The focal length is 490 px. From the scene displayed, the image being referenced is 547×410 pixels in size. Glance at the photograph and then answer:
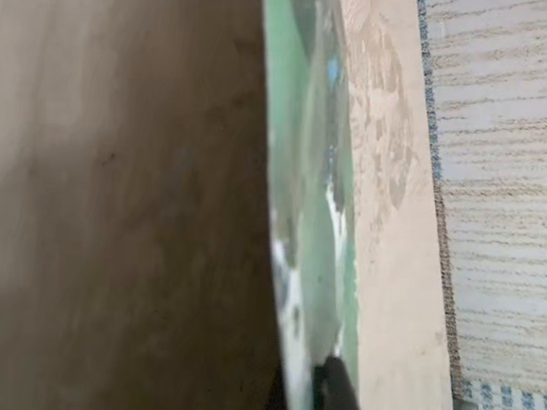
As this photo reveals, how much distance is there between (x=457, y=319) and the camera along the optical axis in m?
0.354

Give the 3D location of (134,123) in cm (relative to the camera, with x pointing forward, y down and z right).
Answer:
(8.6, -1.4, -2.4)

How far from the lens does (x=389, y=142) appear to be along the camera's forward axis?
208 mm

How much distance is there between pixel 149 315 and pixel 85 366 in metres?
0.013

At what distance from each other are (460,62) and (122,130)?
11.20 inches

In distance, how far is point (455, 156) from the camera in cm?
32.7

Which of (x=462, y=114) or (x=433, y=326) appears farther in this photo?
(x=462, y=114)

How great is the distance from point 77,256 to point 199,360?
0.115 ft

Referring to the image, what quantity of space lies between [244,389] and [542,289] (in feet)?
0.895

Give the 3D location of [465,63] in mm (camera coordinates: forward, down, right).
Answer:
(310, -90, 130)

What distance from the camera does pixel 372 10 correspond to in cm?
19.2

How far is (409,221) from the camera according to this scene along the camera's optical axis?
0.750ft

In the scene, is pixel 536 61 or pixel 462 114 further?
pixel 462 114

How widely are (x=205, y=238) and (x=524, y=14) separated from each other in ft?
0.907

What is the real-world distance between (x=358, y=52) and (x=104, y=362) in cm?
13.4

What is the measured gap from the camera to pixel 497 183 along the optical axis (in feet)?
1.040

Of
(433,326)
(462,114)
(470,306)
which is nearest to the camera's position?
(433,326)

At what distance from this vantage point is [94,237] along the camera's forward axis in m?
0.080

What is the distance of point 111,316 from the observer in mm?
84

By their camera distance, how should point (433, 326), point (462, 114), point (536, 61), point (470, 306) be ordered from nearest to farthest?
point (433, 326)
point (536, 61)
point (462, 114)
point (470, 306)

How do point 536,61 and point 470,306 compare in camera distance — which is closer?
point 536,61

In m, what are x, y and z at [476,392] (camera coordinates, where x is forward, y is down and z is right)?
(0.360, 0.120, 0.144)

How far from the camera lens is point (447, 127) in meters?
0.326
